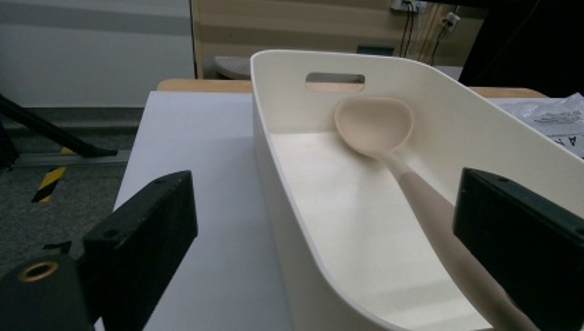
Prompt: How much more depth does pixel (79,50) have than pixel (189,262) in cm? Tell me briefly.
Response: 98.4 cm behind.

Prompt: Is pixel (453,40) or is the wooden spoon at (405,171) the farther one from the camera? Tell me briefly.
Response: Pixel (453,40) is deeper.

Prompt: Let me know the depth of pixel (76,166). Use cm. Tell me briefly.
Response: About 115.1 cm.

